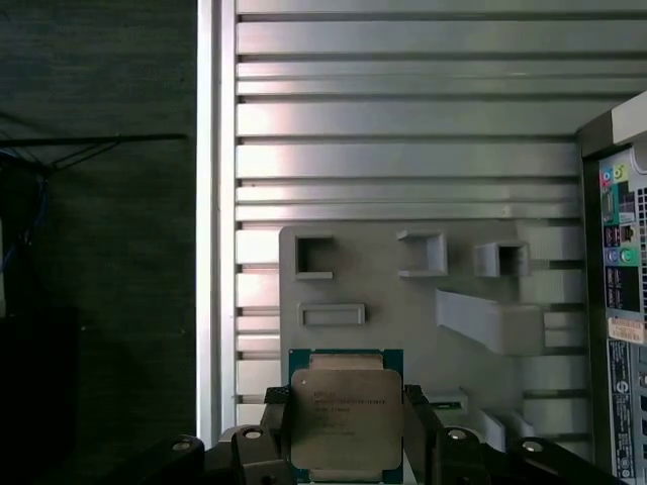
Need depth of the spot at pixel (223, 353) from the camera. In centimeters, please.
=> The spot at pixel (223, 353) sits about 36.7cm away.
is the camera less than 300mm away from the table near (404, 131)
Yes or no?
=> no
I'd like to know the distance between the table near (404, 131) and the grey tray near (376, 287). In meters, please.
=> Approximately 0.148m.
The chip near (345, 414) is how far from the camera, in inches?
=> Depth: 6.0in.
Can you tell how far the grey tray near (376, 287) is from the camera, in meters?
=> 0.362m from the camera.
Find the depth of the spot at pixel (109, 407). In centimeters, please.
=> It's about 118.1cm away.
